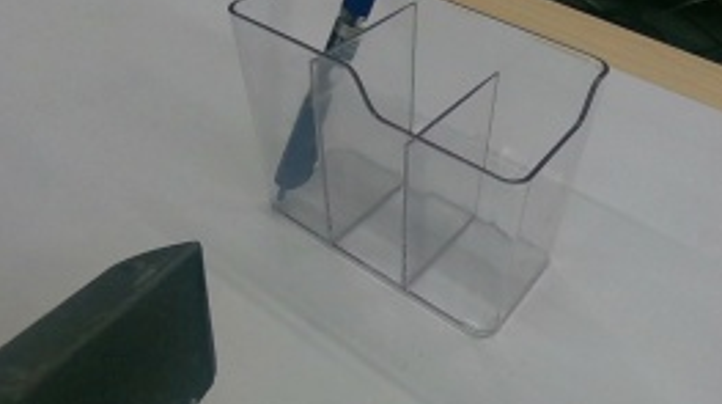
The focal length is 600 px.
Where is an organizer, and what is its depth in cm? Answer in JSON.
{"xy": [374, 188], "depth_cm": 22.0}
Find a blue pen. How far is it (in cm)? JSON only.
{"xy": [297, 163], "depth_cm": 24.5}
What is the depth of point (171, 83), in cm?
35.4
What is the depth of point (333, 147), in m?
0.221
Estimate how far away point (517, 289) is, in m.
0.241
